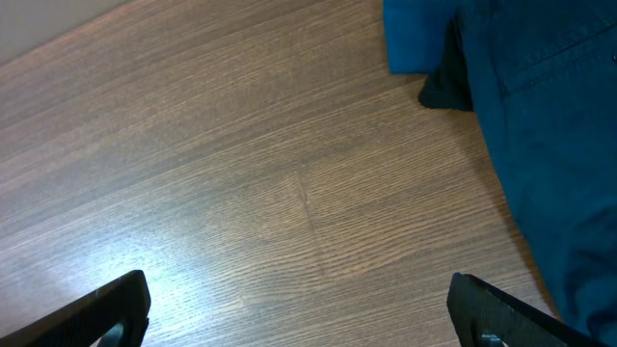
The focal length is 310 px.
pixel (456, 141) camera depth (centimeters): 26.1
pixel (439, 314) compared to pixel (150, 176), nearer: pixel (439, 314)
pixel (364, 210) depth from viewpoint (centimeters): 26.3
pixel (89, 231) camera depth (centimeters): 31.2
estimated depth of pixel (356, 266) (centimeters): 25.3
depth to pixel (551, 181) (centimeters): 22.0
